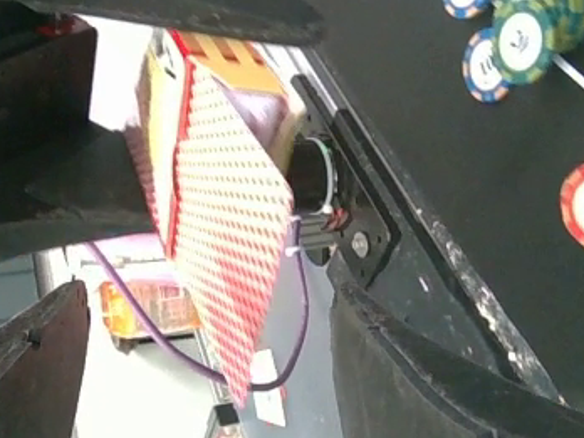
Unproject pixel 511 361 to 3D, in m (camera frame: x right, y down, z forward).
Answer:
(0.125, 0.082, 0.399)

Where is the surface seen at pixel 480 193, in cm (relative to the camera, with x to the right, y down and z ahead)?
(11.0, -1.5, 40.2)

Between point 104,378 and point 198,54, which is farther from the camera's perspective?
point 104,378

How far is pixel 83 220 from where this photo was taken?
20.2cm

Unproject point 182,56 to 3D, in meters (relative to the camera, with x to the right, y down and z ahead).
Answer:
(-0.027, -0.040, 0.160)

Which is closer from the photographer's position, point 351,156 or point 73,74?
point 73,74

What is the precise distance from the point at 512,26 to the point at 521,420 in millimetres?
292

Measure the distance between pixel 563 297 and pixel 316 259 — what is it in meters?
0.281

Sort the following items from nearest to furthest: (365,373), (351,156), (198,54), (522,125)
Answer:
(365,373) → (198,54) → (522,125) → (351,156)

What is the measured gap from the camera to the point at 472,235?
16.24 inches

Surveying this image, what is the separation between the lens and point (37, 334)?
103mm

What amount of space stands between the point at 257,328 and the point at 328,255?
0.444m

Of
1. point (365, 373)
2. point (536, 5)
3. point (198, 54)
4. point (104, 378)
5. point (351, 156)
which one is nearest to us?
point (365, 373)

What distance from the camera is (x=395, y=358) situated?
100 mm

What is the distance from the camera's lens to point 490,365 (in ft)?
1.364

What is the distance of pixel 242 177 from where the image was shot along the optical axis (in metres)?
0.144

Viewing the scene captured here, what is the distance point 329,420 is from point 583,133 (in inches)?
15.31

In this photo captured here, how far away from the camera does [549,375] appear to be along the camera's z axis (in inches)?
14.50

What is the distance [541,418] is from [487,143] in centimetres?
33.1

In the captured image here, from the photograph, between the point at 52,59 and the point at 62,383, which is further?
the point at 52,59

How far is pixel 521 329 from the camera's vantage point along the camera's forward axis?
383 mm

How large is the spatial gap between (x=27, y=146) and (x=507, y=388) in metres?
0.180

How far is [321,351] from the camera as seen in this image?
24.57 inches
